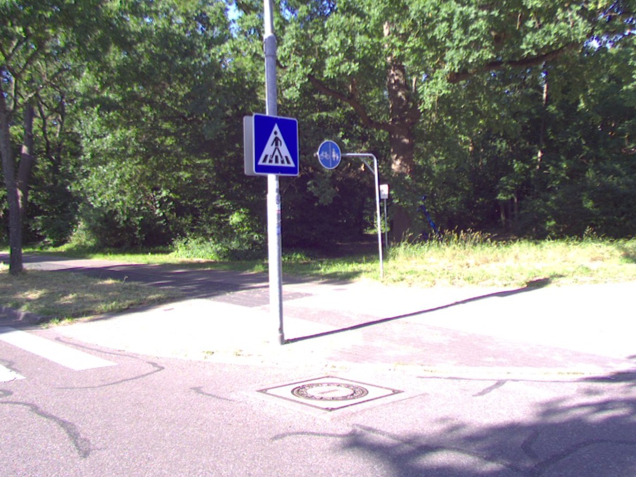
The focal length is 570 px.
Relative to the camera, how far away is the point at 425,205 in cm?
2052

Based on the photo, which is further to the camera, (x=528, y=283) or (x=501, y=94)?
(x=501, y=94)

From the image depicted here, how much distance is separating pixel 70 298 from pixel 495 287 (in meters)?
8.65

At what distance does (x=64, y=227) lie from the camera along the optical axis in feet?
110

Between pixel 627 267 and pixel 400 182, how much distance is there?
8304mm

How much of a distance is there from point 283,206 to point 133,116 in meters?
6.42

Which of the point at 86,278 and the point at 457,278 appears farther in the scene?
the point at 86,278

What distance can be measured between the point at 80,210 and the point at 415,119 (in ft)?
69.6

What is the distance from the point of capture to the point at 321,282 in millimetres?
13581

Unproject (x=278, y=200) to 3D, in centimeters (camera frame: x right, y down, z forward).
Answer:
(-140, -133, 2027)

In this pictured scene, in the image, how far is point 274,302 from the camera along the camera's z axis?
10.8 meters

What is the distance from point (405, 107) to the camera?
21.9 metres

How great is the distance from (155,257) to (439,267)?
1310 cm

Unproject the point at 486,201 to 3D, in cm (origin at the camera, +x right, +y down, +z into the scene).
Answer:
(1168, -253, 3956)

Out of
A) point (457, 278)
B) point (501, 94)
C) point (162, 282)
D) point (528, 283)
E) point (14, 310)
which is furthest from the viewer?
point (501, 94)

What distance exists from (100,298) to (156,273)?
5872 mm

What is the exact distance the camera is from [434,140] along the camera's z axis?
22.2 m

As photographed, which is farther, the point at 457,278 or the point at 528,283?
the point at 457,278

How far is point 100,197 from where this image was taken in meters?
24.6

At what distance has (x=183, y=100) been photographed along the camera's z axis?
19348 millimetres

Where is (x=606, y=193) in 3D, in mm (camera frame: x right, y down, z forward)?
(12775, -1941, 25276)

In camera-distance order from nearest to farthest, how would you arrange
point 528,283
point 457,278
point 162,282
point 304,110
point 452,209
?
point 528,283 → point 457,278 → point 162,282 → point 304,110 → point 452,209

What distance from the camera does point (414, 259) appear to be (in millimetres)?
17689
